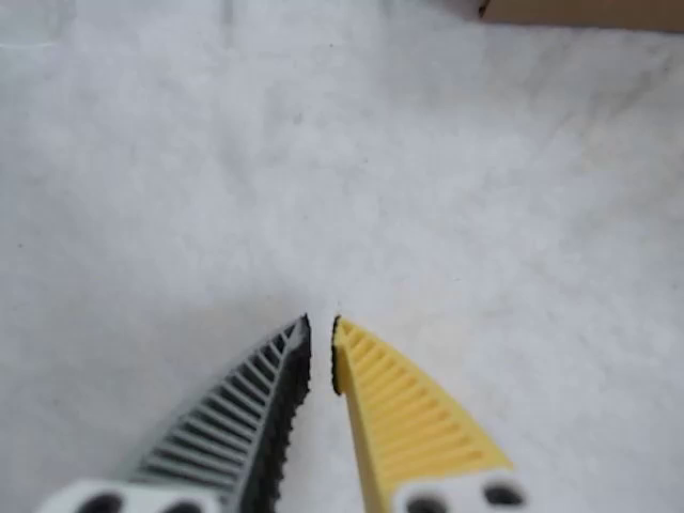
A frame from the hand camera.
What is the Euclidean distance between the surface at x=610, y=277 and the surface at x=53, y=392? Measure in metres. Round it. 0.21
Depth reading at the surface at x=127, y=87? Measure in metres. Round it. 0.19
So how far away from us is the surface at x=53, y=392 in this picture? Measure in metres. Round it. 0.18
